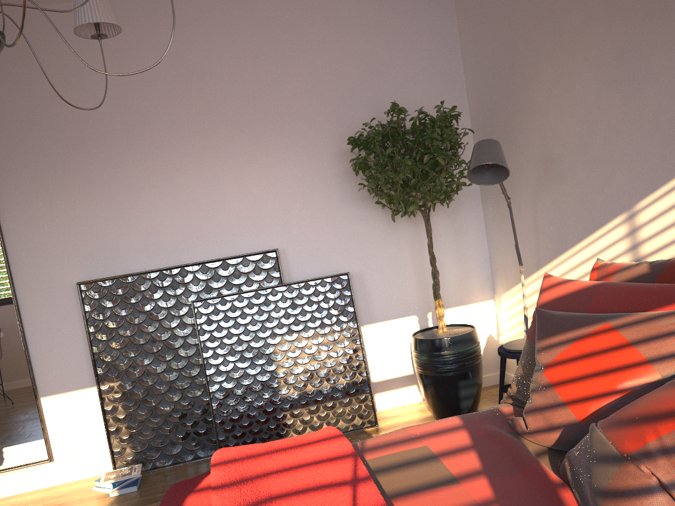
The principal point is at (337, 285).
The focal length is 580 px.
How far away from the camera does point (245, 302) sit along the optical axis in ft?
12.1

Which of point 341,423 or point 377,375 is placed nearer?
point 341,423

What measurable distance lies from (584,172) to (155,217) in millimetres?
2526

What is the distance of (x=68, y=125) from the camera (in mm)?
3571

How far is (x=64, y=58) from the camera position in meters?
3.54

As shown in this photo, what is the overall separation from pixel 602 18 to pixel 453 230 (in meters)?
1.73

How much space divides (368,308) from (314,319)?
0.46 m

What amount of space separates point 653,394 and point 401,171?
6.82ft

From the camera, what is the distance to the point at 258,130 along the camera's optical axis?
3.80m

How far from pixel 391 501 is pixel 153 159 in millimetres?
2803

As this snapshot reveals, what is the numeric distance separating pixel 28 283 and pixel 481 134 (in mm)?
3075

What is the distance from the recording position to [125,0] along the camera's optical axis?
11.8 feet

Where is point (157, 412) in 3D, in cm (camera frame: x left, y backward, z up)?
(113, -367, -80)

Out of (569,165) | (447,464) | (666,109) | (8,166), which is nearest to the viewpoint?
(447,464)

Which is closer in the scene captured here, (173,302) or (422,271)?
(173,302)

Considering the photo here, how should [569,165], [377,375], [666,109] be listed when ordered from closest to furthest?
1. [666,109]
2. [569,165]
3. [377,375]

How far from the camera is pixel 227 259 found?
3.73m

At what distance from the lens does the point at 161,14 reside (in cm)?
363

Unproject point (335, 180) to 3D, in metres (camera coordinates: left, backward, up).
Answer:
(0.02, -3.93, 0.71)

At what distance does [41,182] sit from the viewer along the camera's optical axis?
3.56 metres

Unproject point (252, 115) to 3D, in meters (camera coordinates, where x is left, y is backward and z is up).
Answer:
(0.55, -3.79, 1.10)

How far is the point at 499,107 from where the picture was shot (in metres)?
3.67

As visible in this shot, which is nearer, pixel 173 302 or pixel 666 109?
pixel 666 109
